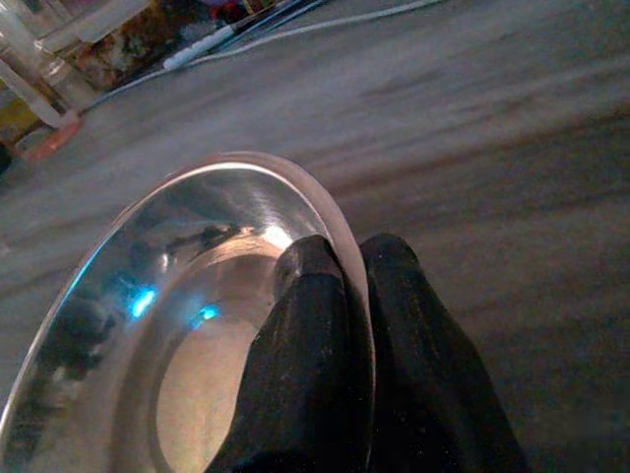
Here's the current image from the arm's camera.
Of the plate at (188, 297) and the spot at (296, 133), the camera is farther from the spot at (296, 133).
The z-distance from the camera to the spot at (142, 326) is 16.5 cm.
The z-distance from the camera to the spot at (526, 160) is 12.8 cm.
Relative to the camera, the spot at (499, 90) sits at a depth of 15.6 cm.
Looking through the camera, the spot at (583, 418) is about 8.1 cm away.
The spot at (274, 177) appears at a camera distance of 12.7 cm.
